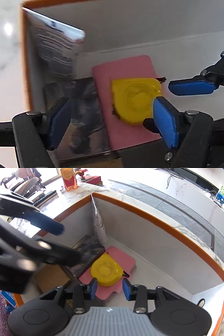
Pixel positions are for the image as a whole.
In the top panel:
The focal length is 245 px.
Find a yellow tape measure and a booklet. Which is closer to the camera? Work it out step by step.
Yellow tape measure: at (134, 97), depth ≈ 22.2 cm
Booklet: at (53, 45), depth ≈ 19.3 cm
Comparison: 19.3 < 22.2
Closer to the camera: booklet
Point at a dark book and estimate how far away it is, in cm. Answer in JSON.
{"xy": [79, 119], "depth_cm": 21.9}
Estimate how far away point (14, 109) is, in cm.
23.9
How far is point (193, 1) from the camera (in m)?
0.22
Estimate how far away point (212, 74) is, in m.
0.21
